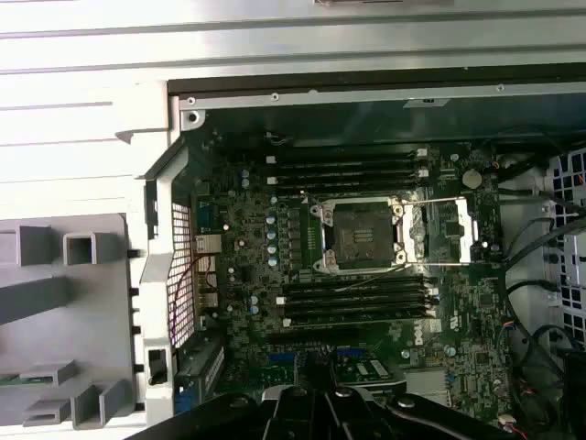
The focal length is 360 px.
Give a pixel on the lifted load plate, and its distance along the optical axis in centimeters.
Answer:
(448, 228), 36.7 centimeters

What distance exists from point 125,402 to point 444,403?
0.32m

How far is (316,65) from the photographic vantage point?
386 mm

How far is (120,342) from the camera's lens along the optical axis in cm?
37.1

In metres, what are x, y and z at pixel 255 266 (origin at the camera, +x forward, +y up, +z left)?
(0.361, -0.041, 0.037)

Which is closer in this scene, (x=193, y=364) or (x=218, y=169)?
(x=193, y=364)

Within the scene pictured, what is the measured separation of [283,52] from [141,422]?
41.5cm

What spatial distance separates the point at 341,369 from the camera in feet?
1.04

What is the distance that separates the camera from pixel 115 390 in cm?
35.2

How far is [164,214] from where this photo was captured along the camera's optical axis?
22.6cm

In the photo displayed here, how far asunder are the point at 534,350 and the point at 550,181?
0.17 meters

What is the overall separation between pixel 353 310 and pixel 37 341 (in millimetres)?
324

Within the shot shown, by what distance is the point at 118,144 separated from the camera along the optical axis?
0.38 metres

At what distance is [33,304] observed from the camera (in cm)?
32.3

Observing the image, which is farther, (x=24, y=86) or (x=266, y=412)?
(x=24, y=86)

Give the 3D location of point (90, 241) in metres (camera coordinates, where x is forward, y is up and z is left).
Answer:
(0.357, -0.016, 0.200)

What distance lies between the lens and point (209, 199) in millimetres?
361

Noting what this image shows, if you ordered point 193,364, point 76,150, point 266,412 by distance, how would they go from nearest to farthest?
1. point 266,412
2. point 193,364
3. point 76,150
